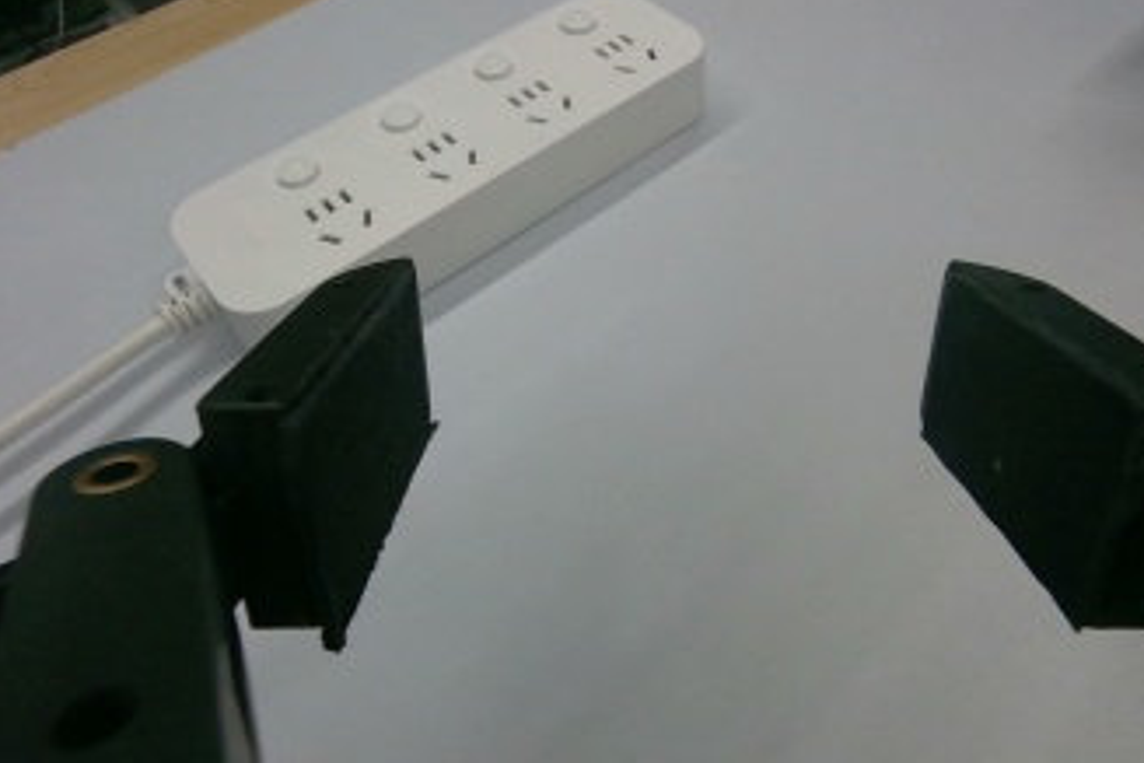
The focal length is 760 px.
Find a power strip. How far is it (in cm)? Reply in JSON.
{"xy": [435, 173], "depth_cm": 26.1}
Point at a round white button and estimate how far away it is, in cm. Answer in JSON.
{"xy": [299, 169], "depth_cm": 26.2}
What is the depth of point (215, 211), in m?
0.254
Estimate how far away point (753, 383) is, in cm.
24.2
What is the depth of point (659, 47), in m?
0.295
